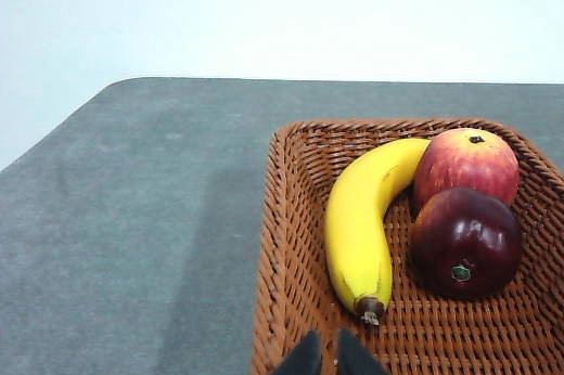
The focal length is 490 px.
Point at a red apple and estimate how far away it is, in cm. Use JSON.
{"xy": [469, 157], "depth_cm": 32.9}
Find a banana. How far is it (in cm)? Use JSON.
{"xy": [358, 257], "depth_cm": 28.4}
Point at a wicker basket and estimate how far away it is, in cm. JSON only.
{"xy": [543, 372], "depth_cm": 26.4}
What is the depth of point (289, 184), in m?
0.327
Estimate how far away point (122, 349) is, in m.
0.278
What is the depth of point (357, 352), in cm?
10.7
